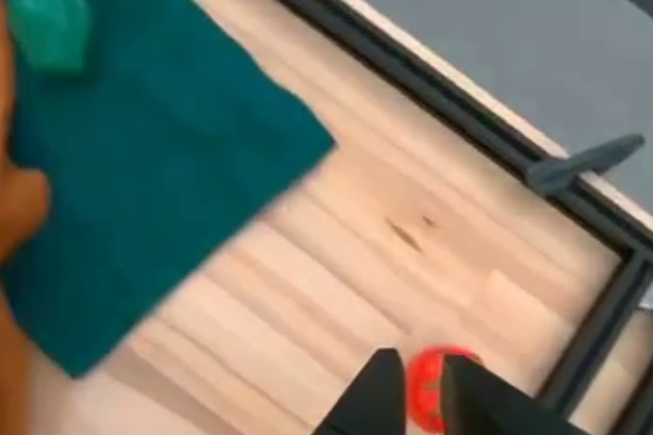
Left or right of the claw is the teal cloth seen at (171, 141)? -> Left.
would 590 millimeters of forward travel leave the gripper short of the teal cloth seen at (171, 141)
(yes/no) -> No.
